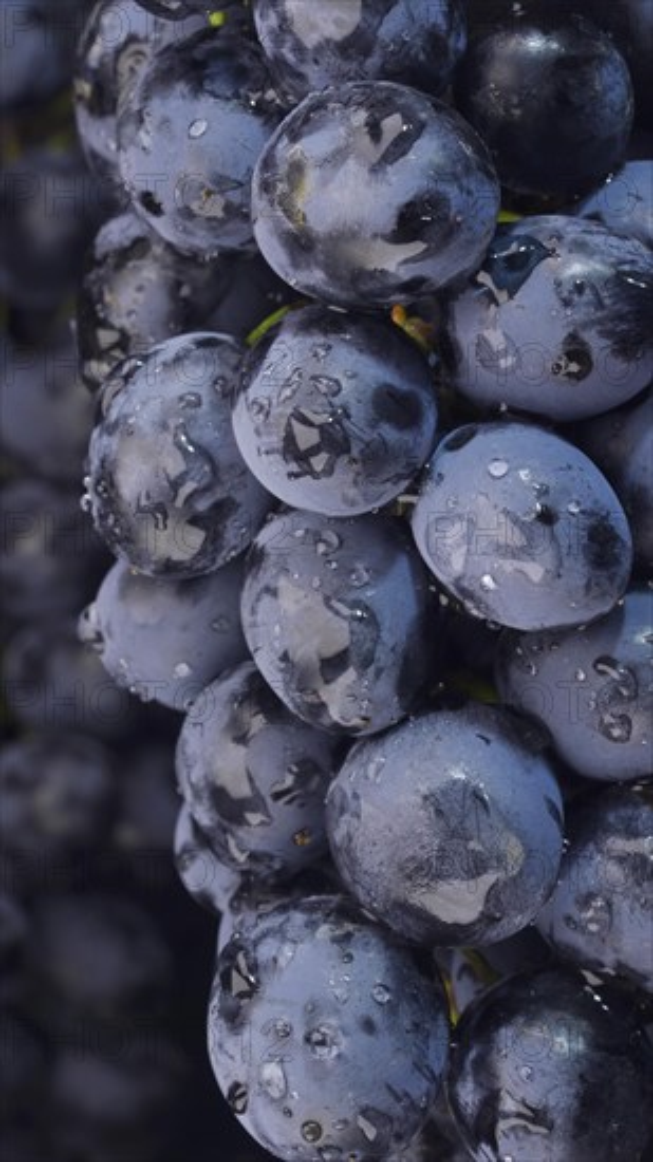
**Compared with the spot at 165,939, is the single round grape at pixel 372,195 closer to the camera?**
yes

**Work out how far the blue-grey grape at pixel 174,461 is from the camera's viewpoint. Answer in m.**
around 0.170 metres

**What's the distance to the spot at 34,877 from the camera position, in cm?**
around 22.5 centimetres

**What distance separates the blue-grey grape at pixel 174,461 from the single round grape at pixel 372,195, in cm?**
around 2.6 centimetres

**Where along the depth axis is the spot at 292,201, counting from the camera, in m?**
around 0.160 metres

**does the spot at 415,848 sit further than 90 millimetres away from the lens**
yes

